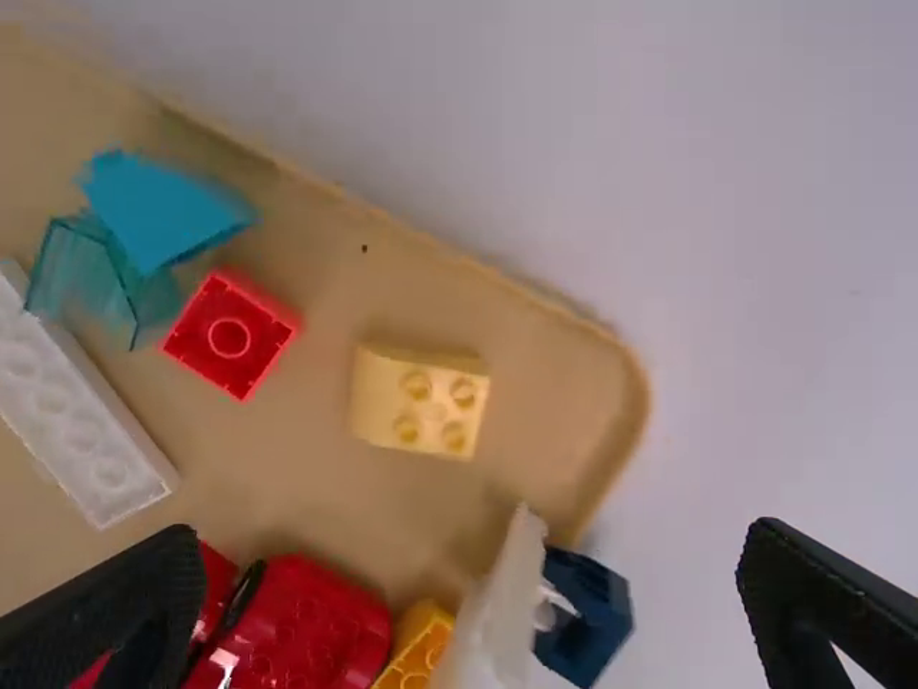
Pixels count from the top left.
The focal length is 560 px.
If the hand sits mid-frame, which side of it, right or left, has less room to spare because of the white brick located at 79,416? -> left
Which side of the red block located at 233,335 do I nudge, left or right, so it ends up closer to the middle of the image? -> left
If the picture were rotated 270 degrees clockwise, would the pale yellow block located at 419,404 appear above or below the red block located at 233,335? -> above
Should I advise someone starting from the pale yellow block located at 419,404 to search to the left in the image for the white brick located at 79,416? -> yes
